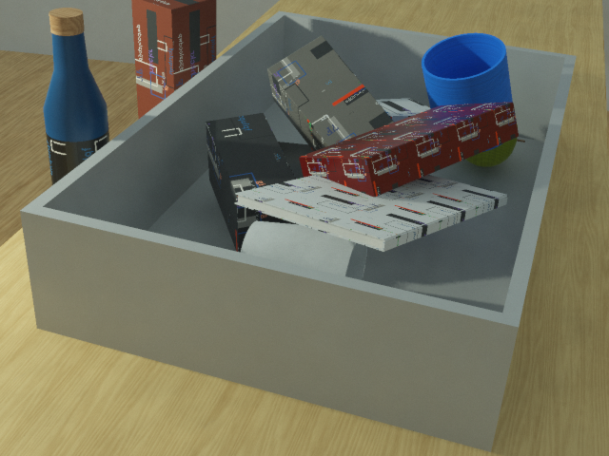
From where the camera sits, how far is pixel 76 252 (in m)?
0.696

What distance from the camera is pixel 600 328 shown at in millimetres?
795

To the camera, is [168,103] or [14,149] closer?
[168,103]

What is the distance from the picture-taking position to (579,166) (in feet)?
3.555

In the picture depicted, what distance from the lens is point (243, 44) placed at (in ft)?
3.482

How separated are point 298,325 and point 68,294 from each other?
0.205 meters

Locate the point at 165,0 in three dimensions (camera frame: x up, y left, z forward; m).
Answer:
(0.267, 0.163, 1.006)

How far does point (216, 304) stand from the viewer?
0.673 m

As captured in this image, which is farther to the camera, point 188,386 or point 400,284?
point 400,284

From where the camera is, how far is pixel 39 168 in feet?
9.522

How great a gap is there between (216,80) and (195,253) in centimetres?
38.8

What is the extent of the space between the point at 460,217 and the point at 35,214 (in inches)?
13.81

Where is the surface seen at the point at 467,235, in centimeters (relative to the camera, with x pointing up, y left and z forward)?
(-0.8, -17.5, 92.1)

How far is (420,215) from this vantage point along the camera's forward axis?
70.7cm

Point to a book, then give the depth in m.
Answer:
(370,213), 0.698 m

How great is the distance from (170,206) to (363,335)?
37.4 cm

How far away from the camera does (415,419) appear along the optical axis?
66.3 centimetres
